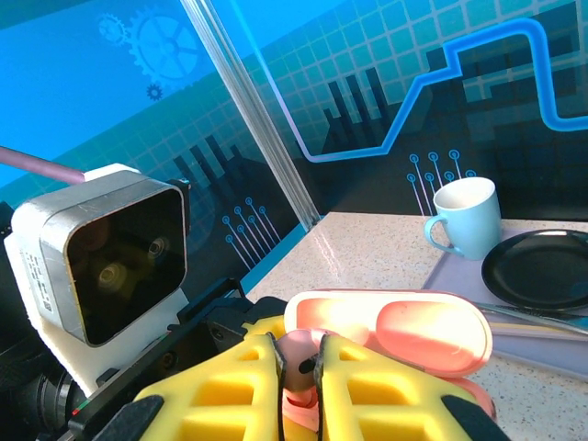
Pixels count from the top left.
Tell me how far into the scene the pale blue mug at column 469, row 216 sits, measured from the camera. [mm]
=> 487 mm.
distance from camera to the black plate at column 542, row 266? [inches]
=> 18 in.
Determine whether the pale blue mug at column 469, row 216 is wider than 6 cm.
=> Yes.
